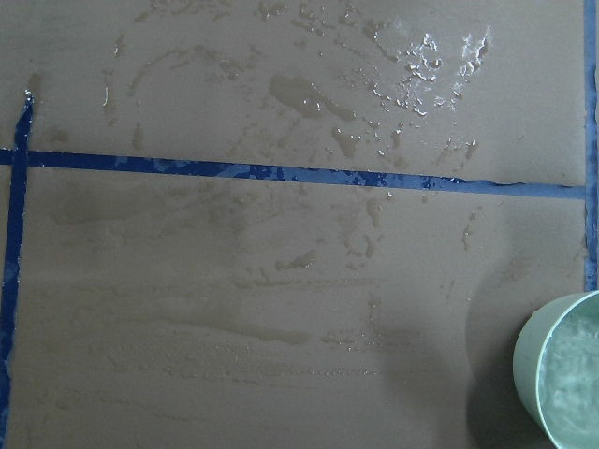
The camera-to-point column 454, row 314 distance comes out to thirty centimetres.
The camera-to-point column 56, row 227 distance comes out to twenty-eight centimetres.
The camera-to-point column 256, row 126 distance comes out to thirty centimetres.
